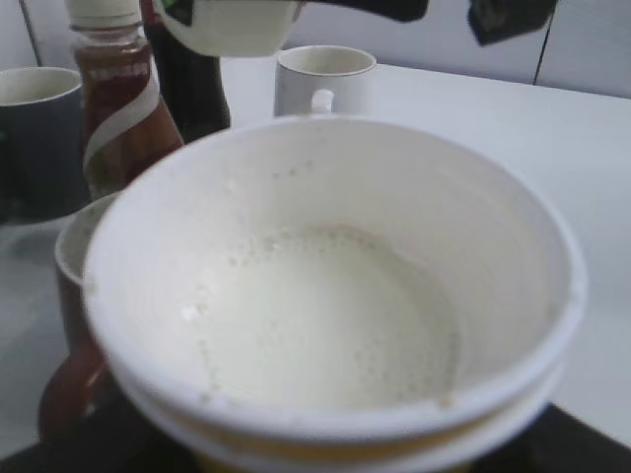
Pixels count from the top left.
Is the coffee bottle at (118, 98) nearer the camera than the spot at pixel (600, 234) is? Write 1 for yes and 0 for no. 1
